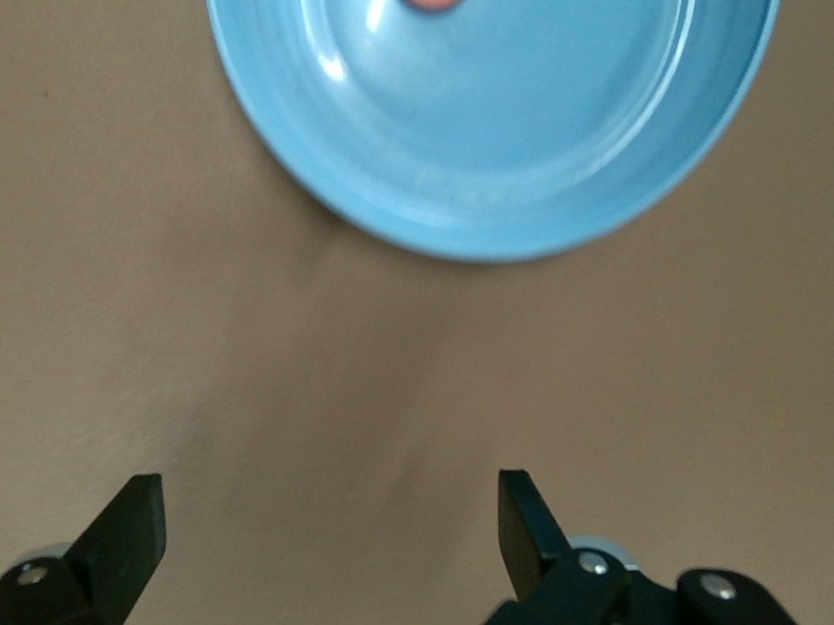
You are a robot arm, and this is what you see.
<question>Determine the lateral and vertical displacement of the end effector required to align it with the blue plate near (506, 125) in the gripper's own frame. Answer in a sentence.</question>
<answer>To center the blue plate near (506, 125) on the tool axis, the gripper moves 64mm to the right and 110mm up.</answer>
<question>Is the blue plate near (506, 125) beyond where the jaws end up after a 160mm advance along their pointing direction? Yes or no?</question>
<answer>no</answer>
